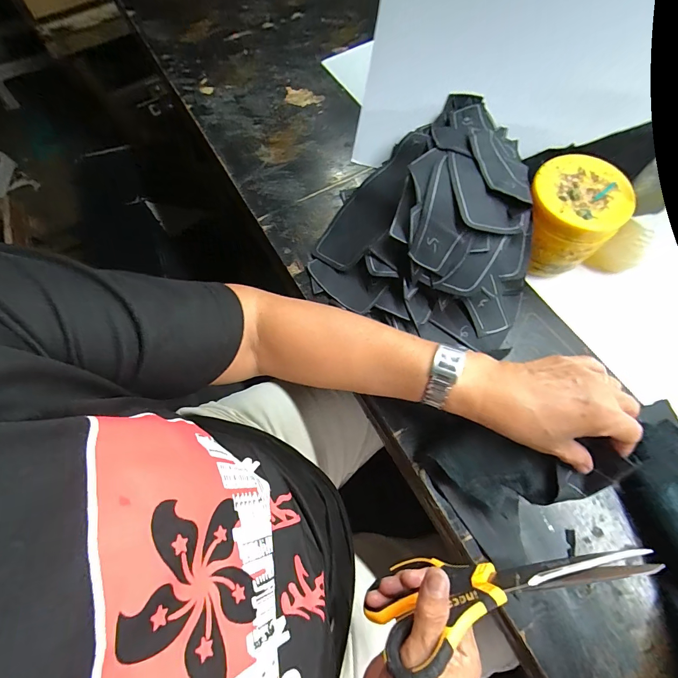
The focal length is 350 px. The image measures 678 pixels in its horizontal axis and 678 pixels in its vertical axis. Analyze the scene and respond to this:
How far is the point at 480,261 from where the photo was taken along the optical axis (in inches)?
13.25

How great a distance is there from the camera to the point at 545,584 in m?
0.24

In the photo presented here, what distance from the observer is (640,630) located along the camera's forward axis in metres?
0.28

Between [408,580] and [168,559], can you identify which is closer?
[168,559]

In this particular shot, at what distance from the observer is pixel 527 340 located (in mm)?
371

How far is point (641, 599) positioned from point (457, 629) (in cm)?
17.8

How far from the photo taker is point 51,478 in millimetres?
151

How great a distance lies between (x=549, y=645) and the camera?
0.913ft

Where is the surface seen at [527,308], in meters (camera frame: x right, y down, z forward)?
(0.209, -0.034, 0.384)

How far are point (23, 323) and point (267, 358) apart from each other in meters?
0.16

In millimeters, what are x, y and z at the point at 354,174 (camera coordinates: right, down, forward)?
(20, -219, 461)

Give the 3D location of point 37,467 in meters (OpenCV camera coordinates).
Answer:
(-0.128, 0.055, 0.147)

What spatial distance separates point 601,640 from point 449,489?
15.6cm

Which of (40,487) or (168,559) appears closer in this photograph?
(40,487)

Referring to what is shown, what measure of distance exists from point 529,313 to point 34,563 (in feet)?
1.40

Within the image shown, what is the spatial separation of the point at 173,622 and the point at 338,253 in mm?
347

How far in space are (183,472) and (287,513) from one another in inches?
4.33

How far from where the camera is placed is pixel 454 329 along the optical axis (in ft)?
1.24

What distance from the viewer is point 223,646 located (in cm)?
17.2

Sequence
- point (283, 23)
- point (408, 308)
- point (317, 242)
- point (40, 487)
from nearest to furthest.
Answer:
point (40, 487) → point (408, 308) → point (317, 242) → point (283, 23)

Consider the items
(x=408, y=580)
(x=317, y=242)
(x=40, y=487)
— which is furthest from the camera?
(x=317, y=242)

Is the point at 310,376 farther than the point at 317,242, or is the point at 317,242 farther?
the point at 317,242

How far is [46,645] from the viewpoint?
126mm
